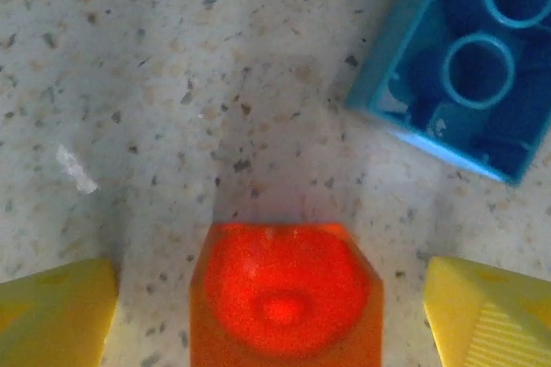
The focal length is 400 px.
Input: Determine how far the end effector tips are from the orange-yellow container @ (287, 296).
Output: approximately 1.7cm
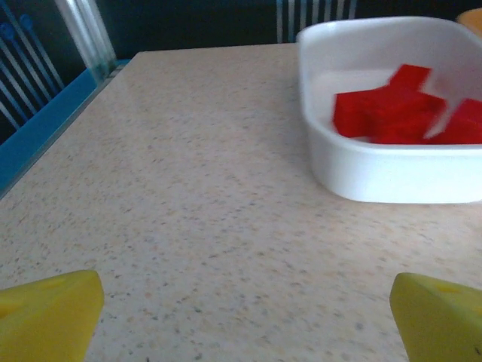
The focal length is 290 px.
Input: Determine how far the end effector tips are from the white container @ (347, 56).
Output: approximately 35.0cm
